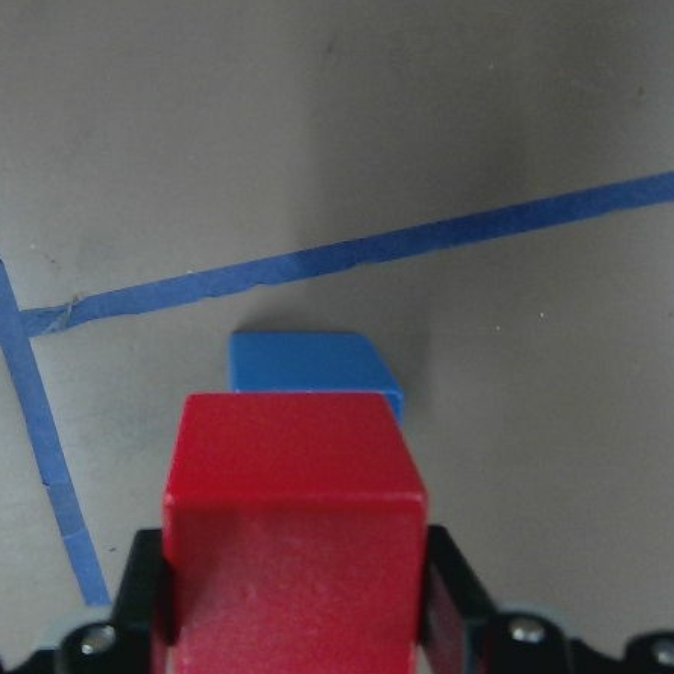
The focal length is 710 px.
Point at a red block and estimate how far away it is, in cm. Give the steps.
Pixel: (296, 497)
Edges: (164, 534), (424, 534)
Apparent size = 424 − 164 = 260 px
True size ≈ 4.8 cm
Depth = focal length × true size / apparent size = 710 × 4.8 / 260 = 13.1 cm
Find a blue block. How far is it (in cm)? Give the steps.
Pixel: (269, 360)
Edges: (230, 351), (396, 380)
Apparent size = √((396 − 230)² + (380 − 351)²) = 169 px
True size ≈ 5.4 cm
Depth = focal length × true size / apparent size = 710 × 5.4 / 169 = 22.7 cm
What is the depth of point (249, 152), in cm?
22.8
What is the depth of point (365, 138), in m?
0.23
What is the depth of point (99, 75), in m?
0.22
